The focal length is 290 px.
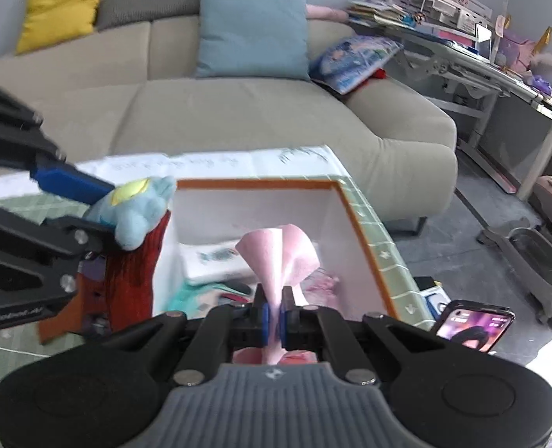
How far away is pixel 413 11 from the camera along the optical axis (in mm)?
1137

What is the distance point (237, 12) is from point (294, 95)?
1.523 feet

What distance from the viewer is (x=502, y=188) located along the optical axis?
1.49m

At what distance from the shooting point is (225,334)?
8.1 cm

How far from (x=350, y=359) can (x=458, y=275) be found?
1.10m

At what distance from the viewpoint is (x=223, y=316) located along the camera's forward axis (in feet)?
0.31

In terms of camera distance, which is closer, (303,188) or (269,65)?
(303,188)

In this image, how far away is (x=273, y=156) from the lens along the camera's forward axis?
0.60m

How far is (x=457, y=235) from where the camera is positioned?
1090mm

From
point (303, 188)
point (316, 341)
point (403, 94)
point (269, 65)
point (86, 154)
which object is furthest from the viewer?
point (269, 65)

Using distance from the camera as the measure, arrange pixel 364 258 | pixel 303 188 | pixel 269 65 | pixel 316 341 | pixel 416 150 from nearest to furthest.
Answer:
pixel 316 341
pixel 364 258
pixel 303 188
pixel 416 150
pixel 269 65

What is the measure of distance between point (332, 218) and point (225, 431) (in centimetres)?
32.8

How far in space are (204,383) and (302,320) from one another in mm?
57

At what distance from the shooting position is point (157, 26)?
96.4 cm

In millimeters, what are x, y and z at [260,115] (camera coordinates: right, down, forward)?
(-40, -290, 741)

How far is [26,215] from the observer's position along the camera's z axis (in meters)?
0.41

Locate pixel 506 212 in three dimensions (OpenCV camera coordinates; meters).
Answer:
(1.317, -0.065, 1.283)

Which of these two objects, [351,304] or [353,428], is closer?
[353,428]

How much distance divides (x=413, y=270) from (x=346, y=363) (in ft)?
3.29

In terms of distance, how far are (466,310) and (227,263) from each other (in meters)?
0.26

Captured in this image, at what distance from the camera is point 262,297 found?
12.4cm

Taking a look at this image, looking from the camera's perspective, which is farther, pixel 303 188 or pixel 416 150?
pixel 416 150

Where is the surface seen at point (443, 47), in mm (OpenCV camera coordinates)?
(569, -599, 737)
